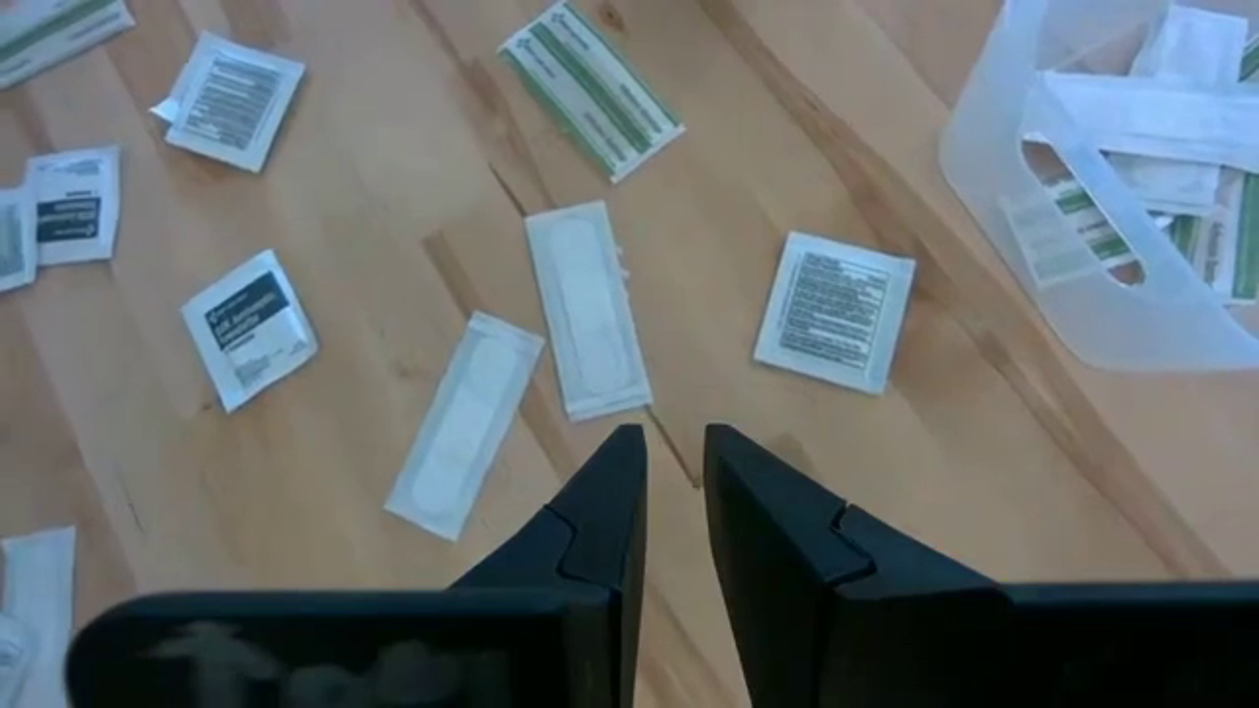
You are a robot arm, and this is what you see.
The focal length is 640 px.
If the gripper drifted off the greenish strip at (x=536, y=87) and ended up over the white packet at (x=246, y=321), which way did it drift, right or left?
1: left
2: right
1
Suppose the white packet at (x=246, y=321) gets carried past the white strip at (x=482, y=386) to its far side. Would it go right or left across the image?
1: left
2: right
2
